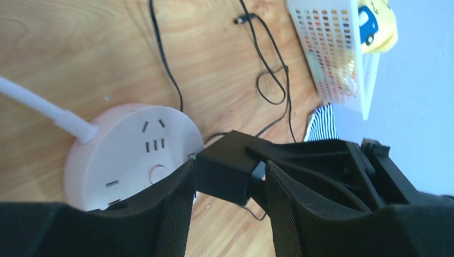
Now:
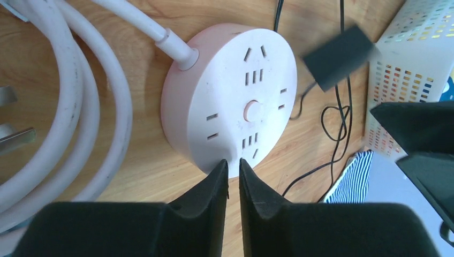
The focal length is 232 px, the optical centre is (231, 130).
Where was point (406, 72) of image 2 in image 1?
[322, 12]
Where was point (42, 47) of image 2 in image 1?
out of view
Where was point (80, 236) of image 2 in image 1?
on the gripper
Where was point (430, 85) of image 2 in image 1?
[347, 18]
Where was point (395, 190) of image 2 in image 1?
[367, 135]
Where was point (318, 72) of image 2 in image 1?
moved
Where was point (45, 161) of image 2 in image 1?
out of view
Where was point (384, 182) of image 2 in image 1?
[355, 130]
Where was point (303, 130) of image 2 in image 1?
[234, 97]
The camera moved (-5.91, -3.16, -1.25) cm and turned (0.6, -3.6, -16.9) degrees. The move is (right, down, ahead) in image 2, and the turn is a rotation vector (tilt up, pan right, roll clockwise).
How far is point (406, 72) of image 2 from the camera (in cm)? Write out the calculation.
In image 1: (322, 12)
Lens distortion: small
With the camera's turn undone = (322, 12) rotated by (-0.6, 3.6, 16.9) degrees = (370, 46)
Shift in x = 370 − 406 = -36 px
Pixels from centre = 370 − 231 = 139 px
Depth = (focal length × move right − pixels from centre × move ahead) / shift = (232 × (-5.91) − 139 × (-1.25)) / (-36) = (-1371.12 − (-173.75)) / (-36) = -1197.37 / (-36) = 33.3 cm
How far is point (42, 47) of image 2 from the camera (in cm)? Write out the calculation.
In image 1: out of view, so can't triangulate
Estimated depth ≈ 9.0 cm
